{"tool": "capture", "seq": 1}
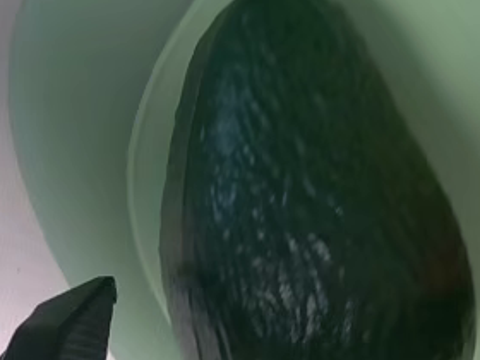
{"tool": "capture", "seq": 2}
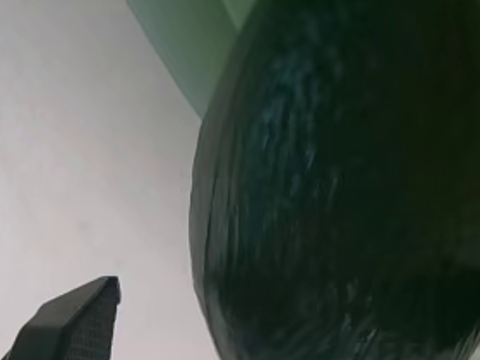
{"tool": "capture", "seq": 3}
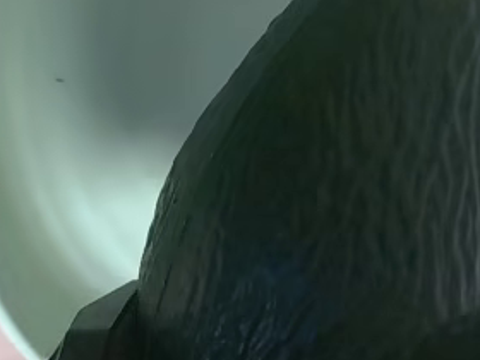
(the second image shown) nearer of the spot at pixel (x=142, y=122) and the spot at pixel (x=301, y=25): The spot at pixel (x=301, y=25).
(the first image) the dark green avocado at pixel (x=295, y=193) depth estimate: 4.5in.
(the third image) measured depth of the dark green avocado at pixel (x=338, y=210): 3.4in.
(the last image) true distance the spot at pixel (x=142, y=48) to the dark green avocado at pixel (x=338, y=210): 2.8in.
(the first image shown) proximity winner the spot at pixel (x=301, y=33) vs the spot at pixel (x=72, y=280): The spot at pixel (x=301, y=33).
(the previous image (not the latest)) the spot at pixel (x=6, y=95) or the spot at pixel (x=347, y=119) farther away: The spot at pixel (x=6, y=95).
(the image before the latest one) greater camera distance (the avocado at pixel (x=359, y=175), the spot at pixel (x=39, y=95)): The spot at pixel (x=39, y=95).
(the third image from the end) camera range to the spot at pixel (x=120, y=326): 6.5in.
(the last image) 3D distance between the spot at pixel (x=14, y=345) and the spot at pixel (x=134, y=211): 1.7in.
